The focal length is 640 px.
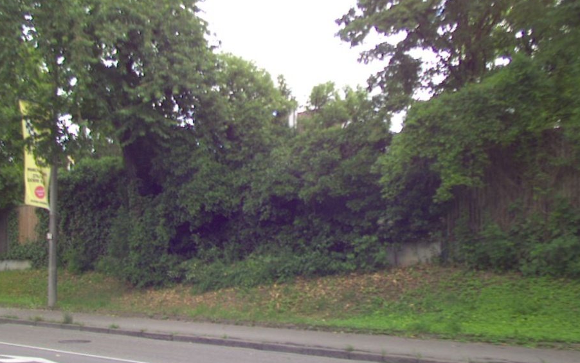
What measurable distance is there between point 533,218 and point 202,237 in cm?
1023

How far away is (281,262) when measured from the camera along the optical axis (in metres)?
19.0

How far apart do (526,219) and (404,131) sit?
13.7ft

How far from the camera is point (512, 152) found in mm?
15846

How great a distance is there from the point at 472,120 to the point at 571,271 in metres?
3.85

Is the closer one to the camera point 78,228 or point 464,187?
point 464,187

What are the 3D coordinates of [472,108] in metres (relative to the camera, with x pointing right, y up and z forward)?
(4.01, 1.54, 14.89)

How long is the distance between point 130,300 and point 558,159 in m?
12.9

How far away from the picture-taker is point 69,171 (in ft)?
83.7

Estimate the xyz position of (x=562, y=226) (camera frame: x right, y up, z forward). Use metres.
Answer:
(6.00, -1.01, 14.77)

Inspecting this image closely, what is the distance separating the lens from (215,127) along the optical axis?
20.1m

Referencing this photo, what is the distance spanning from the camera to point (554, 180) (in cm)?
1543

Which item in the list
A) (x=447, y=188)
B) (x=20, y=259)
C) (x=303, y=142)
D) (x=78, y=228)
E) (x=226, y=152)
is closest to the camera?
(x=447, y=188)

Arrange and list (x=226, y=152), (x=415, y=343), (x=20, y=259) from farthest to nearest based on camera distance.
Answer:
(x=20, y=259), (x=226, y=152), (x=415, y=343)

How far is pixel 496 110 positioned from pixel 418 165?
116 inches

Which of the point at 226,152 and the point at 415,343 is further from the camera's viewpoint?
the point at 226,152

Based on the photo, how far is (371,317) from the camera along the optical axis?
14.7 metres

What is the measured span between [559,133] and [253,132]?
28.6 ft

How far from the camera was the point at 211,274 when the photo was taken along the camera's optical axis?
64.3 feet

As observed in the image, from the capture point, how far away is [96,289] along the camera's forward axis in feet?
72.6

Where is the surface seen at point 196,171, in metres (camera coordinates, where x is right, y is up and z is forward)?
(-2.94, 0.29, 19.98)

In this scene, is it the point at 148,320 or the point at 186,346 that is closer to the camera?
the point at 186,346

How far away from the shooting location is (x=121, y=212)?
2150 centimetres
